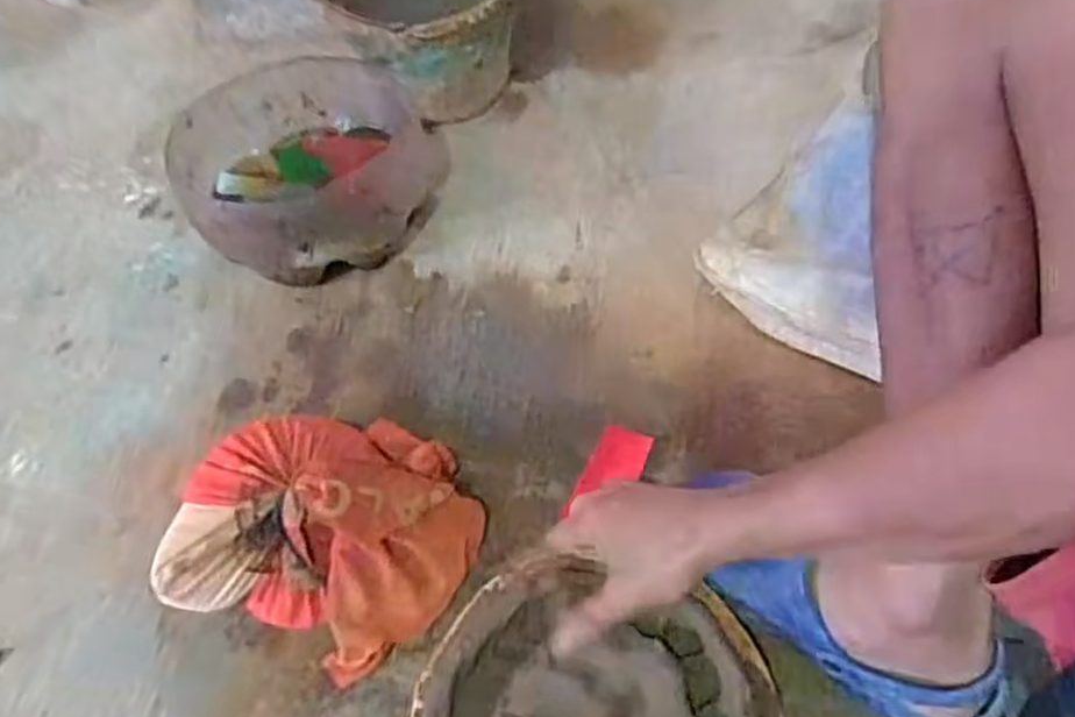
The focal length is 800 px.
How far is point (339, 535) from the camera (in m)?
0.572
